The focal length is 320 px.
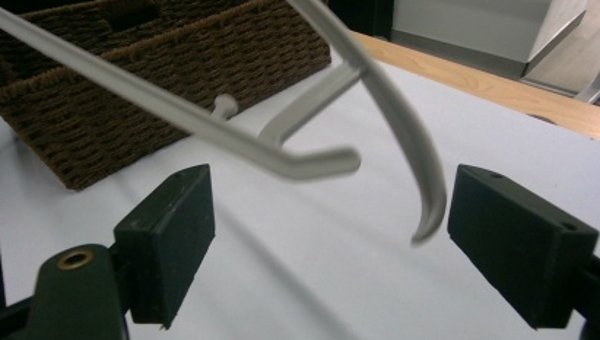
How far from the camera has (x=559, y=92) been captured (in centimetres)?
139.7

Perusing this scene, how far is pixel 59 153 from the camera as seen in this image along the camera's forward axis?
1.006ft

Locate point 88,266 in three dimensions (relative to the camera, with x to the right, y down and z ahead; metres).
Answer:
(-0.041, 0.019, 0.061)

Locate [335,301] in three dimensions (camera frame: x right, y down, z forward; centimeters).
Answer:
(2.6, 9.6, 23.1)

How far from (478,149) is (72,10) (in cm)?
55.7

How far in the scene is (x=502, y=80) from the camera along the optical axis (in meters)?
0.438

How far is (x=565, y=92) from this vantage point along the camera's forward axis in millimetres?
1390

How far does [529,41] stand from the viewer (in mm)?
1413

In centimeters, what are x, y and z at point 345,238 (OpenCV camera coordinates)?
(3.8, 5.8, 26.6)

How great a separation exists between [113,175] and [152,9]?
292 millimetres

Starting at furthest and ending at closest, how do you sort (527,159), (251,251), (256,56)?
(256,56)
(527,159)
(251,251)

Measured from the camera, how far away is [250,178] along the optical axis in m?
0.327

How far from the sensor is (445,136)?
1.120 ft

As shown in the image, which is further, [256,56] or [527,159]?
[256,56]

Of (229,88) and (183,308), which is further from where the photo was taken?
(229,88)

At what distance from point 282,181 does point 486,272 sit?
0.802ft

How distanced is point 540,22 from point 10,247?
71.59 inches

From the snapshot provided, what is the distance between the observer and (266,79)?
41.1 centimetres

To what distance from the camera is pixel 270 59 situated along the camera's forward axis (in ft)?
1.313

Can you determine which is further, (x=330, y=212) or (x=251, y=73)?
(x=251, y=73)

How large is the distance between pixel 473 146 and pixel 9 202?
489 millimetres

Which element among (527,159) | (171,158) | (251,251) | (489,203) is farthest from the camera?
(171,158)

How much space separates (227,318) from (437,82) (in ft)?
1.235
